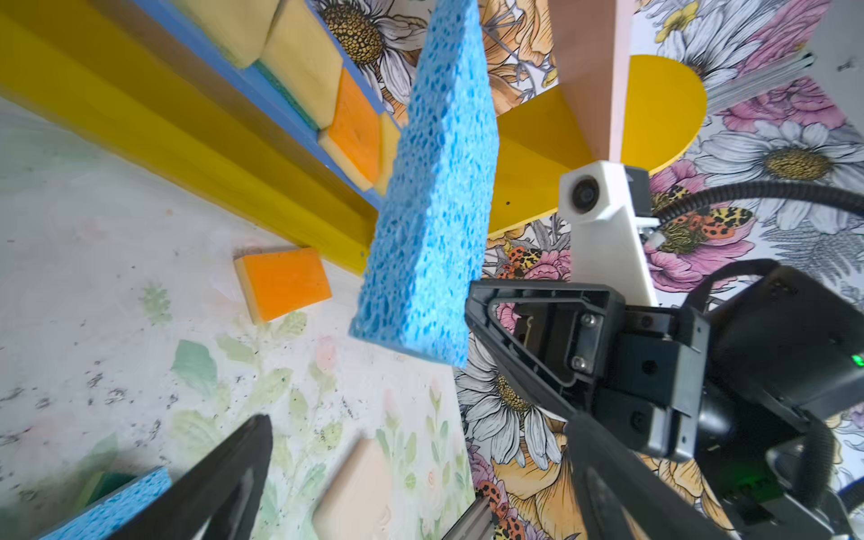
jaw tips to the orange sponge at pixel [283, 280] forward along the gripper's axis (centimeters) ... 25
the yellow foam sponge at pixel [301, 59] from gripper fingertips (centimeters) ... 29
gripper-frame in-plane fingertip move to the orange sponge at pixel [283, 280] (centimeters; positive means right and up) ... -16, -9
